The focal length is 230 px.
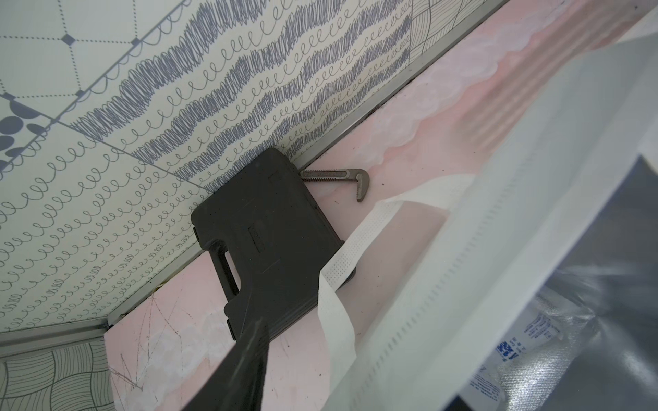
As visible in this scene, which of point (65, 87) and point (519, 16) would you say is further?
point (519, 16)

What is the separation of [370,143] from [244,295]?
0.299 meters

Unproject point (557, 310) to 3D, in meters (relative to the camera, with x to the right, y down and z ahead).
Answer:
(0.282, 0.125, 0.279)

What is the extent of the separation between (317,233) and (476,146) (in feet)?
0.875

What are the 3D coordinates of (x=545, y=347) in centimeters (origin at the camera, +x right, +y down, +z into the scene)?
(25.0, 15.6, 26.0)

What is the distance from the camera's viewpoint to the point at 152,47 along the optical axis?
0.700ft

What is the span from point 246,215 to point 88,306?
376 mm

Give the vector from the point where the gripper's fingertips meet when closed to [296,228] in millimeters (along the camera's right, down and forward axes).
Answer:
(-40, -14, 230)

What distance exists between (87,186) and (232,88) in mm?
204

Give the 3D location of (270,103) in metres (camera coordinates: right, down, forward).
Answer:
(-0.076, -0.128, 0.327)

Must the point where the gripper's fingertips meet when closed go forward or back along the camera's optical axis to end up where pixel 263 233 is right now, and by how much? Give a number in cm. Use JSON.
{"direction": "forward", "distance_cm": 24.4}

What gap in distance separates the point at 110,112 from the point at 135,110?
21 mm

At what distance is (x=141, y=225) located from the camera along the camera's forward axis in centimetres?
36.2

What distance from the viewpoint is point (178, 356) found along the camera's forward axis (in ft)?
1.303

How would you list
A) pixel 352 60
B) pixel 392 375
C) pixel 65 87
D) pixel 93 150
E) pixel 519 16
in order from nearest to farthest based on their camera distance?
pixel 392 375, pixel 65 87, pixel 93 150, pixel 352 60, pixel 519 16

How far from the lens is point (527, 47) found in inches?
14.24

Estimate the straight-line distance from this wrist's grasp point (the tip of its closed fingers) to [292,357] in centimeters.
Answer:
30.3

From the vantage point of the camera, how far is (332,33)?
0.301 metres

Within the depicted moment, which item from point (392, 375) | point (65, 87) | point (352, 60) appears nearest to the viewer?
point (392, 375)

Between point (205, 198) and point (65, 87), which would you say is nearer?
point (65, 87)

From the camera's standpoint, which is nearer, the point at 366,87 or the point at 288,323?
the point at 288,323

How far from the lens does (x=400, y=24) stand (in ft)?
1.157

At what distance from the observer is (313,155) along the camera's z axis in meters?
0.440

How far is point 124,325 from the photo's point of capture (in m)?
0.447

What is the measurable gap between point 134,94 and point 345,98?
29.6cm

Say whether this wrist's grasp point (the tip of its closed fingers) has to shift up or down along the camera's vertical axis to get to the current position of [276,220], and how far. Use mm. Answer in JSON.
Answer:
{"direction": "up", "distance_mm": 23}

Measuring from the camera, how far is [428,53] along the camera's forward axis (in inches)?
16.83
